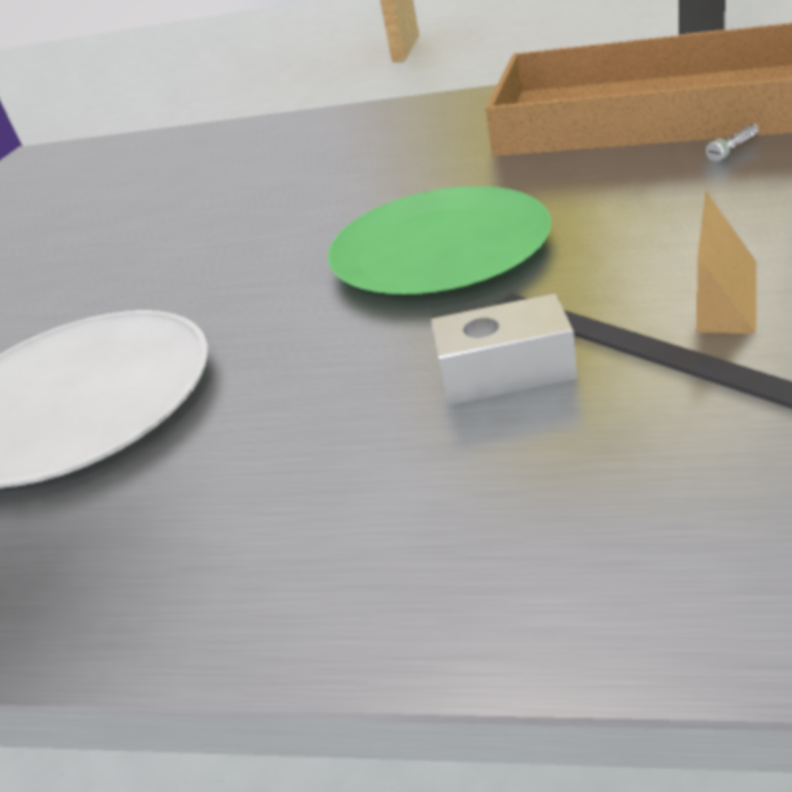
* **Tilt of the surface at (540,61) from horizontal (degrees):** 89
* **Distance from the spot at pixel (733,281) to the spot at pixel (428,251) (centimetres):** 21
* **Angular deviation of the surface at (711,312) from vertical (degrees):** 0
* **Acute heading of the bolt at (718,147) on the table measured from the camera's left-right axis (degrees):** 37
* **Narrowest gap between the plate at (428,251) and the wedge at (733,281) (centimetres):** 10
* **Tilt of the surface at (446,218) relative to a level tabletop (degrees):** 0
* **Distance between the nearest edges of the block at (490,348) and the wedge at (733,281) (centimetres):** 7
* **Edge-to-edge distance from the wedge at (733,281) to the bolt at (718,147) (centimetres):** 15
